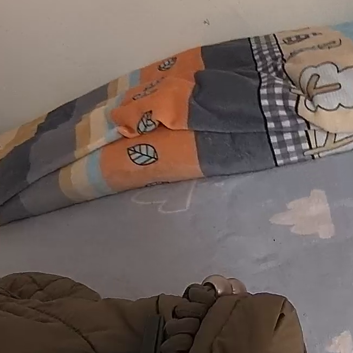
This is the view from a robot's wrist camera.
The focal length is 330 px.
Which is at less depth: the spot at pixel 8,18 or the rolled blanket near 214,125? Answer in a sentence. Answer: Of the spot at pixel 8,18 and the rolled blanket near 214,125, nearest the camera position is the rolled blanket near 214,125.
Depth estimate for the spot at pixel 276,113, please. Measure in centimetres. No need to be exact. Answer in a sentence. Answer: The spot at pixel 276,113 lies at roughly 48 cm from the camera.
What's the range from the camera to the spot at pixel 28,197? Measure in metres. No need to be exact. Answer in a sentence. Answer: Along the camera's viewing axis, the spot at pixel 28,197 is 0.63 m out.
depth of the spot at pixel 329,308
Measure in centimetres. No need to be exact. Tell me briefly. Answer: The spot at pixel 329,308 sits 29 cm from the camera.
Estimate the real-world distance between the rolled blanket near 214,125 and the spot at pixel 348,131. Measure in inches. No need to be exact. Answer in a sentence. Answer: Going straight from the rolled blanket near 214,125 to the spot at pixel 348,131 covers 8 in.
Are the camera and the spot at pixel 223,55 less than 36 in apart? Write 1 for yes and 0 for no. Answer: 1
